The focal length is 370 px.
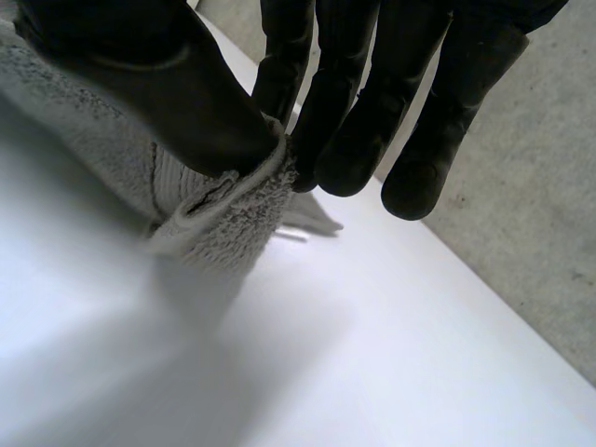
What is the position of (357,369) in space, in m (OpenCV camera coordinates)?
(0.050, 0.120, 0.296)

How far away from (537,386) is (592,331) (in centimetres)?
18.2

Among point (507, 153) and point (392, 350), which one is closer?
point (392, 350)

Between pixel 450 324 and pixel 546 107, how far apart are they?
0.37 meters

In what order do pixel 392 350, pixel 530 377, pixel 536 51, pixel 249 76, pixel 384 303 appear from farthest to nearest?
pixel 249 76 > pixel 536 51 > pixel 530 377 > pixel 384 303 > pixel 392 350

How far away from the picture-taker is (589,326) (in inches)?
21.82

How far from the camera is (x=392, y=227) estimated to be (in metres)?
0.55

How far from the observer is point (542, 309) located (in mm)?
585

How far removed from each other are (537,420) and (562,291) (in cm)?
25.2

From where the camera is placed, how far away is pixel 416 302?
0.43 metres

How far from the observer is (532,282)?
0.59m

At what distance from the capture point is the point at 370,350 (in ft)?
1.05

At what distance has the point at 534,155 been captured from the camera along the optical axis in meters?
0.57

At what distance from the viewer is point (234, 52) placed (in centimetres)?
81.5

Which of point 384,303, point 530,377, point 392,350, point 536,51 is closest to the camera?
point 392,350

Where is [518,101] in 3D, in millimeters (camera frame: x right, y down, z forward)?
(352, -187, 573)

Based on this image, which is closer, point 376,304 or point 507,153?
point 376,304

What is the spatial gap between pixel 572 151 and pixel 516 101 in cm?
11.0

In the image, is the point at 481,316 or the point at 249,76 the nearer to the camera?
the point at 481,316

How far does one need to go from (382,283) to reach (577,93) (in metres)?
0.42

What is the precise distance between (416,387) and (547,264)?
39.2 cm

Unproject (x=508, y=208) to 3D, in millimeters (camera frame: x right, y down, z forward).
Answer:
(350, -20, 596)

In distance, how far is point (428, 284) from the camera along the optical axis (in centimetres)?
48.5
